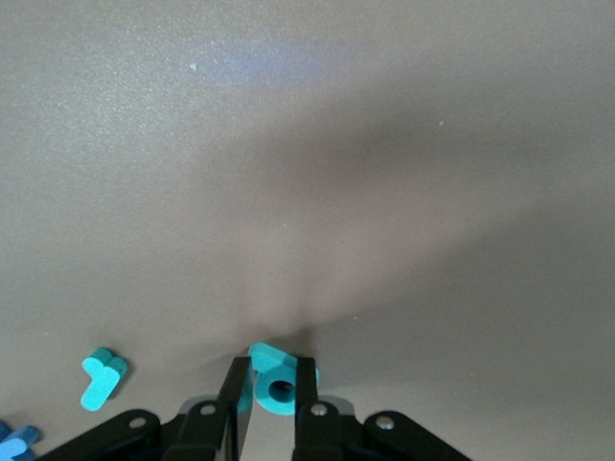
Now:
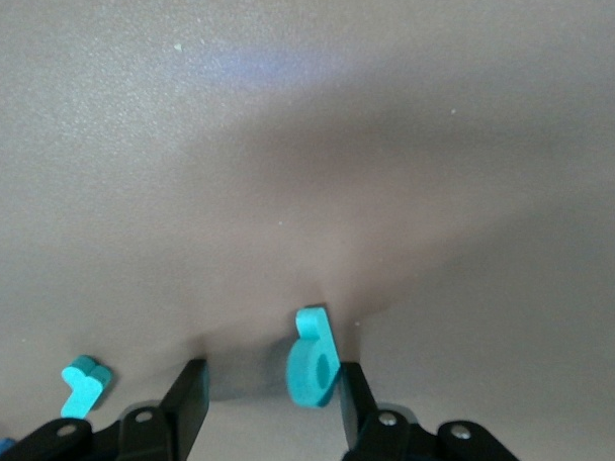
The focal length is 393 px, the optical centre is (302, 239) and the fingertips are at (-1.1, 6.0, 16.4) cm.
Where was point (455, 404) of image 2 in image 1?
[445, 393]
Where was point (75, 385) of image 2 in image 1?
[94, 375]
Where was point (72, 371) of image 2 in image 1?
[91, 362]
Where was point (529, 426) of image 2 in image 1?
[514, 413]
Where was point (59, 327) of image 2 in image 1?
[79, 320]
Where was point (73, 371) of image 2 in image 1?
[92, 362]
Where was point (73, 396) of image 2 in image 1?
[92, 385]
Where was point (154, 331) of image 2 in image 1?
[167, 324]
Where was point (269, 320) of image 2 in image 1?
[274, 314]
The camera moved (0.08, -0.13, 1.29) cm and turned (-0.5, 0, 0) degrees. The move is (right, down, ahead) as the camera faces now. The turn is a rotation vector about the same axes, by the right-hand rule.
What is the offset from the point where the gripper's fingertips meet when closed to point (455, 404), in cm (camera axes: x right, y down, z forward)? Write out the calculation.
Same point in image 1: (445, 393)
Lens distortion: small
Without the rotation = (445, 393) rotated by (0.5, 0, 0) degrees = (445, 389)
Parallax in y = 389 − 404 = -15 px
Pixels from centre = 389 − 239 = 150 px
Depth = (focal length × move down − pixels from centre × move ahead) ÷ parallax = (393 × (-0.13) − 150 × 1.29) ÷ (-15) = (-51.09 − 193.5) ÷ (-15) = -244.59 ÷ (-15) = 16.3 cm
Right of the camera ≈ 6.4 cm
Down from the camera ≈ 7.0 cm
Offset = (right, down, depth) − fingertips = (6.4, 7.0, 16.3) − (-1.1, 6.0, 16.4) = (7.5, 1.0, -0.1) cm
Would closing now pinch that exact spot? no
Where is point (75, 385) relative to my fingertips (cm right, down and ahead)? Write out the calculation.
Same point in image 1: (94, 375)
Lens distortion: small
Without the rotation = (94, 375) rotated by (0.5, 0, 0) degrees = (95, 371)
Parallax in x = 95 − 75 = 20 px
Pixels from centre = 95 − 302 = -207 px
Depth = (focal length × move right − pixels from centre × move ahead) ÷ parallax = (393 × 0.08 − (-207) × 1.29) ÷ 20 = (31.44 − (-267.03)) ÷ 20 = 298.47 ÷ 20 = 14.9 cm
Right of the camera = (x − centre x) × depth ÷ focal length = (75 − 302) × 14.9 ÷ 393 = -8.6 cm
Down from the camera = (y − centre y) × depth ÷ focal length = (385 − 239) × 14.9 ÷ 393 = 5.5 cm
Offset = (right, down, depth) − fingertips = (-8.6, 5.5, 14.9) − (-1.1, 6.0, 16.4) = (-7.5, -0.5, -1.5) cm
Would closing now pinch that exact spot? no
